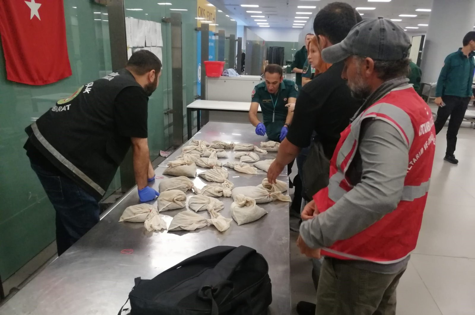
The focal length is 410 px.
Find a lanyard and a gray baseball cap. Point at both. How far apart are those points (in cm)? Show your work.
Lanyard: at (274, 105), depth ~ 363.4 cm
Gray baseball cap: at (371, 42), depth ~ 138.3 cm
Offset across the image ~ 14.0 cm
Depth offset = 363.4 - 138.3 = 225.1 cm
Straight-line distance = sqrt(offset across the image**2 + depth offset**2) = sqrt(14.0**2 + 225.1**2) = 225.5 cm
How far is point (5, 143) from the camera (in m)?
2.561
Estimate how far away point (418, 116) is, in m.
1.353
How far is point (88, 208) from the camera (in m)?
2.180
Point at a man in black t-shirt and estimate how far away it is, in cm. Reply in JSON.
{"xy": [94, 144], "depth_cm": 213.1}
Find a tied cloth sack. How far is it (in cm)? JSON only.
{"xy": [198, 221], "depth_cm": 202.1}
